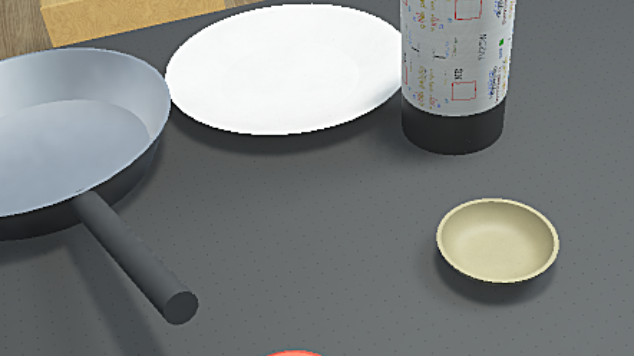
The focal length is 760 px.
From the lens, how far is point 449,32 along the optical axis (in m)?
0.558

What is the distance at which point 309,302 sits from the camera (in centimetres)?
51.9

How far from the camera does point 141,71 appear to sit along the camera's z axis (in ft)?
2.295

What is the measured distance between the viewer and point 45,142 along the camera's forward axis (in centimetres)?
68.4

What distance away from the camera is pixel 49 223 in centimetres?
57.8

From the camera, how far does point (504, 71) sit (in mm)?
598

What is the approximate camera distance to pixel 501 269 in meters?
0.523

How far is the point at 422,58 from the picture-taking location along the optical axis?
1.916ft

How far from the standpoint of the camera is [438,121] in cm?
61.2

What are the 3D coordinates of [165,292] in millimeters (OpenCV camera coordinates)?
(-87, 66, 437)
